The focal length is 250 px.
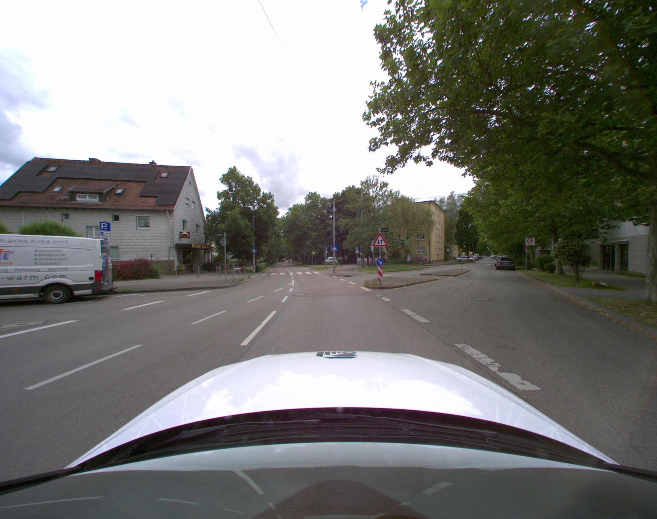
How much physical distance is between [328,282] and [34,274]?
505 inches

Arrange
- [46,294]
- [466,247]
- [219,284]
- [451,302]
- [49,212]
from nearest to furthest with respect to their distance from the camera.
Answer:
[451,302], [46,294], [219,284], [49,212], [466,247]

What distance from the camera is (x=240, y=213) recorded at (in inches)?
1261

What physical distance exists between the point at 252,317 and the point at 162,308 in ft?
12.3

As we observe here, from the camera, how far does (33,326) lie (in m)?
6.23

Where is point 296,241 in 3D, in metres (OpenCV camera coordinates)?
(-9.78, -4.34, 65.32)

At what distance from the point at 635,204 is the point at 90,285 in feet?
94.1

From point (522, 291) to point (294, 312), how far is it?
987cm

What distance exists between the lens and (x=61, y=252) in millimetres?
9224

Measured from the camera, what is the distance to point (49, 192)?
2294cm

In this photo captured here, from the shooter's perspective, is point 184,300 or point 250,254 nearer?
point 184,300

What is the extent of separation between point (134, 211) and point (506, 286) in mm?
30246

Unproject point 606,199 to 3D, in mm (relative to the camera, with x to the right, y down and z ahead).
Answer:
(11680, -2467, 10510)

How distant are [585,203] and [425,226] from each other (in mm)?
38715

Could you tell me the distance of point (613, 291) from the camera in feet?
36.1

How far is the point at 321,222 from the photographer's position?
6155 centimetres

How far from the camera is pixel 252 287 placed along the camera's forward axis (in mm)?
14159

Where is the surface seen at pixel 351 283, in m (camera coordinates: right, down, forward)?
(1.12, 1.56, 14.97)

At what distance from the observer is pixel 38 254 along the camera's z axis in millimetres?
8905

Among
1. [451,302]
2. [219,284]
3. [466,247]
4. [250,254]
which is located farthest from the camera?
[466,247]

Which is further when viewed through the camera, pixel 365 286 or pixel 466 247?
pixel 466 247

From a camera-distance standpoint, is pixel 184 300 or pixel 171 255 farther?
pixel 171 255

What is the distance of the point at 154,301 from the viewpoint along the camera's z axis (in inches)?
383
